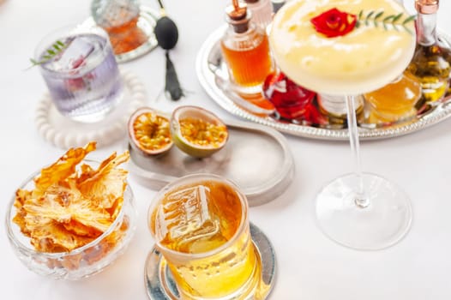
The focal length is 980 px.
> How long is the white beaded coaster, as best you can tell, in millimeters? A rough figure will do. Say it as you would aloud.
One hundred thirteen millimetres
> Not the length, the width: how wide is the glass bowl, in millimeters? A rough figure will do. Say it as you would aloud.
One hundred four millimetres
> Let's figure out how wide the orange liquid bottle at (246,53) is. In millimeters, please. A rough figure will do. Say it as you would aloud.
Forty-seven millimetres
